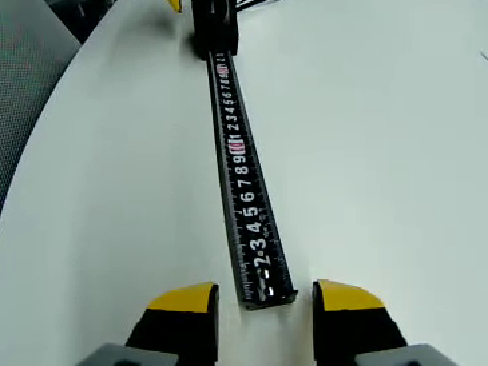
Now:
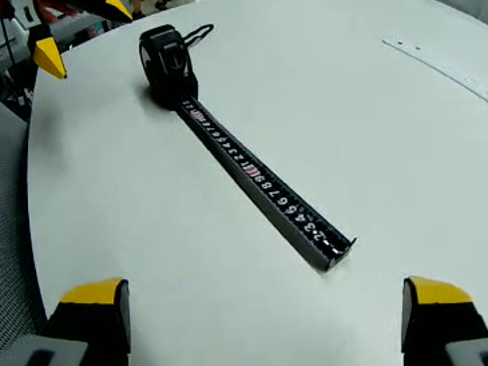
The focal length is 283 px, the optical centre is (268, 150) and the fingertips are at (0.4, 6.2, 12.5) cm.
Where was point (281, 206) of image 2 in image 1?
[241, 202]
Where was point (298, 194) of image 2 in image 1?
[269, 196]
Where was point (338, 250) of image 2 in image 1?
[274, 293]
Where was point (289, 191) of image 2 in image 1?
[262, 188]
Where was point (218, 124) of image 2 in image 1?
[236, 85]
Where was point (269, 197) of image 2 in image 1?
[233, 185]
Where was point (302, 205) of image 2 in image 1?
[267, 212]
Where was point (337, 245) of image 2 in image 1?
[275, 285]
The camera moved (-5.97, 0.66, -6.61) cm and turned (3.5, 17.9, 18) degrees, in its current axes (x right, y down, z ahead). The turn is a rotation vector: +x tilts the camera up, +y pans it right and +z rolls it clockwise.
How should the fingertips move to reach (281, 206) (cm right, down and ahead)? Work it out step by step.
Same point in image 1: (241, 202)
Lens distortion: small
Corrected for the turn = (241, 202) rotated by (-3.5, -17.9, -18) degrees = (169, 245)
Shift in x = 169 - 281 = -112 px
Pixels from centre = 169 - 268 = -99 px
Depth = (focal length * move right - pixels from centre * move ahead) / shift = (283 * (-5.97) - (-99) * (-6.61)) / (-112) = (-1689.51 - 654.39) / (-112) = -2343.9 / (-112) = 20.9 cm
Right of the camera = (x - centre x) * depth / focal length = (281 - 268) * 20.9 / 283 = 1.0 cm
Down from the camera = (y - centre y) * depth / focal length = (206 - 150) * 20.9 / 283 = 4.1 cm
From the fingertips = (right, down, depth) - fingertips = (1.0, 4.1, 20.9) - (0.4, 6.2, 12.5) = (0.6, -2.1, 8.4) cm
Would the fingertips close on that exact spot? no
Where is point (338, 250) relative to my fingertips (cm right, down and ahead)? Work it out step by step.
Same point in image 1: (274, 293)
Lens distortion: significant, but it mostly cancels in the depth
Corrected for the turn = (274, 293) rotated by (-3.5, -17.9, -18) degrees = (234, 323)
Shift in x = 234 - 338 = -104 px
Pixels from centre = 234 - 268 = -34 px
Depth = (focal length * move right - pixels from centre * move ahead) / shift = (283 * (-5.97) - (-34) * (-6.61)) / (-104) = (-1689.51 - 224.74) / (-104) = -1914.25 / (-104) = 18.4 cm
Right of the camera ≈ 4.9 cm
Down from the camera ≈ 7.0 cm
From the fingertips = (right, down, depth) - fingertips = (4.9, 7.0, 18.4) - (0.4, 6.2, 12.5) = (4.5, 0.8, 5.9) cm
Would the fingertips close on that exact spot? no
